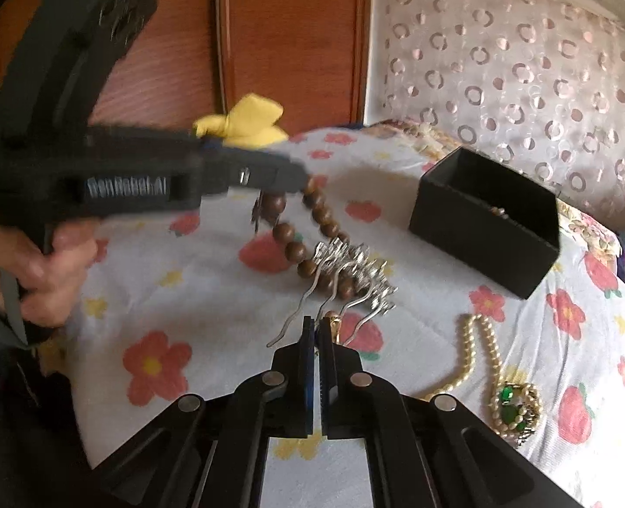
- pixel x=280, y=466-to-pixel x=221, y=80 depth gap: 56.2 centimeters
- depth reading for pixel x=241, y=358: 14.6 centimeters
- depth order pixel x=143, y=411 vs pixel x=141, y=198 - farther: Pixel x=143, y=411
